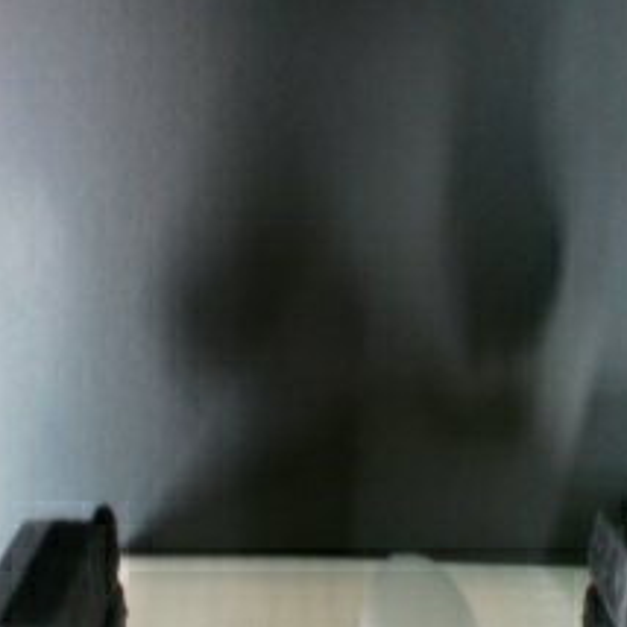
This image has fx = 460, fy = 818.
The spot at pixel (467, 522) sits 110 millimeters from the camera.
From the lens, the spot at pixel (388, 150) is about 79 millimeters away.
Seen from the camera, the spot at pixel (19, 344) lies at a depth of 89 millimeters.
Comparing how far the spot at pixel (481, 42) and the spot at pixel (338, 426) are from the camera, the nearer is the spot at pixel (481, 42).
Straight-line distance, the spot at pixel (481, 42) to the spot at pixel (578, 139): 21 millimeters.
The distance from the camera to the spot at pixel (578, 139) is 80 millimeters.
